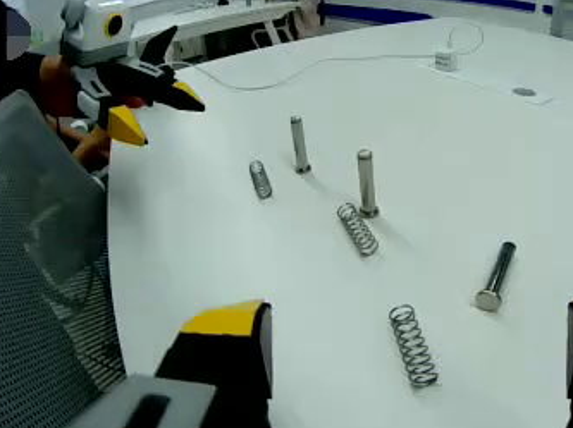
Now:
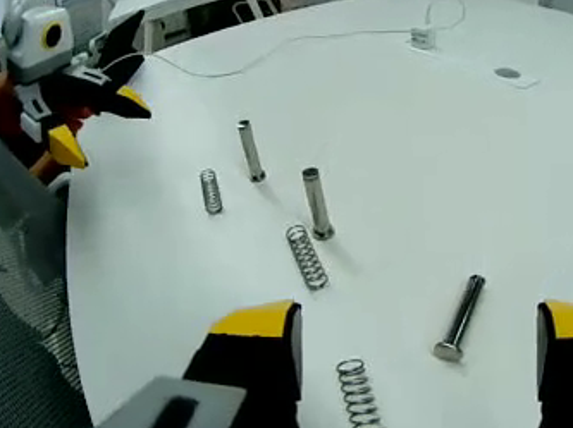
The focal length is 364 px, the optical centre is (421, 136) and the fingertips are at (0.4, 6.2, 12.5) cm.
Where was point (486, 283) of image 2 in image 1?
[516, 251]
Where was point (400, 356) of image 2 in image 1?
[445, 307]
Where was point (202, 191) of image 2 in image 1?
[251, 180]
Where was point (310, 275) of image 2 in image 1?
[362, 245]
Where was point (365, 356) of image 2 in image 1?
[414, 305]
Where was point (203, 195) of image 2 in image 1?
[253, 182]
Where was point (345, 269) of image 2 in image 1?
[391, 241]
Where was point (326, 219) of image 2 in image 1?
[373, 200]
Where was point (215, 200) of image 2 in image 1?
[265, 187]
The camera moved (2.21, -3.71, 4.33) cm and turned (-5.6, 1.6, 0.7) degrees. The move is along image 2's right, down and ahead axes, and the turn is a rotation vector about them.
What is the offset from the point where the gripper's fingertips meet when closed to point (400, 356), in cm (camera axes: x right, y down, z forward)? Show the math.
Match in image 1: (445, 307)
Lens distortion: too large to triangulate
Estimated depth ≈ 17.7 cm
Right of the camera ≈ -1.2 cm
Down from the camera ≈ 12.4 cm
From the fingertips = (right, down, depth) - fingertips = (-1.2, 12.4, 17.7) - (0.4, 6.2, 12.5) = (-1.6, 6.2, 5.2) cm
Between the fingers? no
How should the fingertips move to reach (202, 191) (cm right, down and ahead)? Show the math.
Match in image 1: (251, 180)
Lens distortion: too large to triangulate
Estimated depth ≈ 27.8 cm
Right of the camera ≈ -19.5 cm
Down from the camera ≈ 4.9 cm
From the fingertips = (right, down, depth) - fingertips = (-19.5, 4.9, 27.8) - (0.4, 6.2, 12.5) = (-19.9, -1.3, 15.3) cm
Between the fingers? no
